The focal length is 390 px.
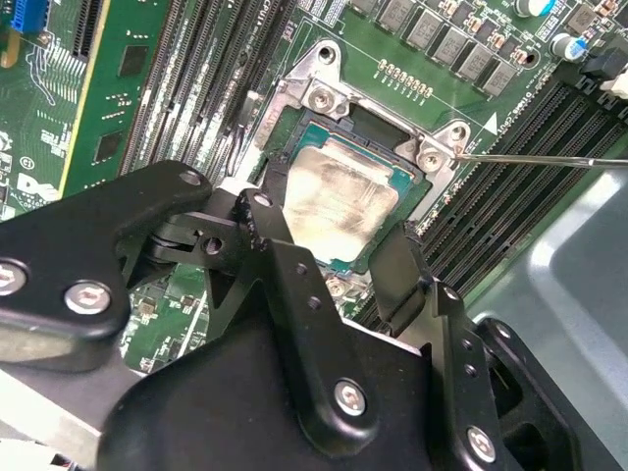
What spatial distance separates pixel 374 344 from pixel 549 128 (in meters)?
0.113

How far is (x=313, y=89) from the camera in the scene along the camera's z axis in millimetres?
131

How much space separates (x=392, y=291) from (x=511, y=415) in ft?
0.166

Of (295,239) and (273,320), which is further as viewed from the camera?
(295,239)

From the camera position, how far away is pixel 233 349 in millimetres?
67

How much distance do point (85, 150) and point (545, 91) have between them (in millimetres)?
154

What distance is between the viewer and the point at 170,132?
140 mm

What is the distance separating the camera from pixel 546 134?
0.143 meters

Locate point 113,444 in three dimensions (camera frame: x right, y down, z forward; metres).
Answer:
(-0.025, 0.027, 0.049)

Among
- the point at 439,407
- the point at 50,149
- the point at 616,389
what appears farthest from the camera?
the point at 50,149

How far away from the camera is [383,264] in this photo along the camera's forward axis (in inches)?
5.76

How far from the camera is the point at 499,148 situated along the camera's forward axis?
0.148m

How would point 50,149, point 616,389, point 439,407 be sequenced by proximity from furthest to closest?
point 50,149, point 616,389, point 439,407

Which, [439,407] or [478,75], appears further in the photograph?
[478,75]

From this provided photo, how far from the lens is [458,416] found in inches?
2.76

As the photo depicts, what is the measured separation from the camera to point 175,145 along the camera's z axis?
0.468 ft

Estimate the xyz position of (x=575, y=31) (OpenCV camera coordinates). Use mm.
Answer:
(86, -66, 125)

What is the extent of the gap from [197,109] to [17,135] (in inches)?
2.73

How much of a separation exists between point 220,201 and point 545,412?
98mm

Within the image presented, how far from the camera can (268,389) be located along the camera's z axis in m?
0.064

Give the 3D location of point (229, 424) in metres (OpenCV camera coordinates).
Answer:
(-0.012, 0.027, 0.056)

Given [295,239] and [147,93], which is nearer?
[147,93]

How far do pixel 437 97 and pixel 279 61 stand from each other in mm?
56
